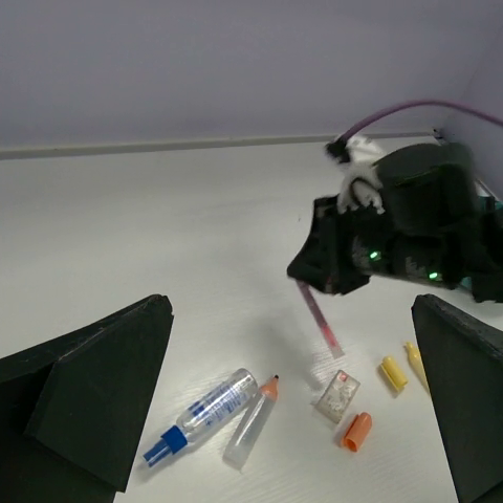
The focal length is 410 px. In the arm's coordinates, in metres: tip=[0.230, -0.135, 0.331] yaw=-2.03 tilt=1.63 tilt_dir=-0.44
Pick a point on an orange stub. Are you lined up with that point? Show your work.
Orange stub: pixel (353, 439)
Going straight down, the gripper lands at: (212, 500)
Error right in the image ≈ 0.140 m
Error up in the image ≈ 0.062 m
Image right, in the arm's axes = (cos(yaw), sin(yaw)) = (cos(-2.03), sin(-2.03)) = (-0.443, -0.896)
Image up, in the arm's axes = (-sin(yaw), cos(yaw)) = (0.896, -0.443)
Move = error right × image right + error up × image up = 0.140 × (-0.443, -0.896) + 0.062 × (0.896, -0.443) = (-0.006, -0.153) m
New position = tip + move = (0.230, -0.135) + (-0.006, -0.153) = (0.224, -0.288) m
Distance to move = √((-0.006)² + (-0.153)²) = 0.153 m
Lined up (within 0.02 m)? 0.153 ≥ 0.02, so no
